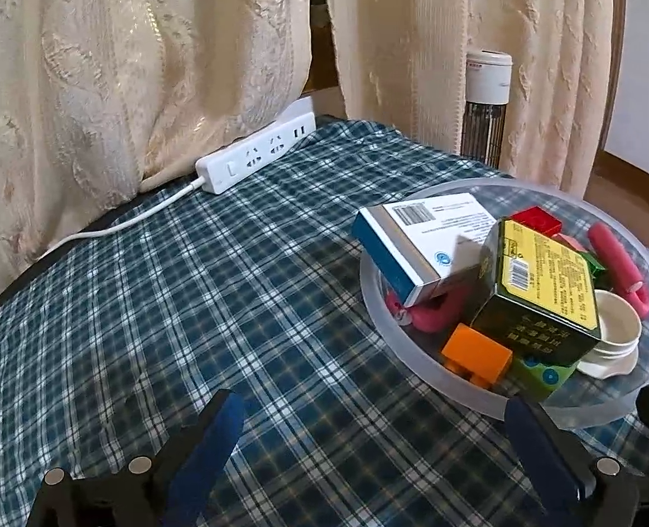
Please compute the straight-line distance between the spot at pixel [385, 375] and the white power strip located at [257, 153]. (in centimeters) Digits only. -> 33.6
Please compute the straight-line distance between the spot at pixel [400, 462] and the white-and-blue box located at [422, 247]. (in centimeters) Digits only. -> 11.9
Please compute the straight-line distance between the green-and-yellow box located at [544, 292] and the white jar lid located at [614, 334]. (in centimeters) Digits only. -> 6.9
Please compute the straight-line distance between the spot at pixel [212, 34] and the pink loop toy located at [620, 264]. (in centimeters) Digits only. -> 51.1
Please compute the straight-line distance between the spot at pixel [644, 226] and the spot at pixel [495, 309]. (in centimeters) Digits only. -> 208.7
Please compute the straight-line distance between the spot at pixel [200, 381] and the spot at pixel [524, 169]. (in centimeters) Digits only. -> 115.4
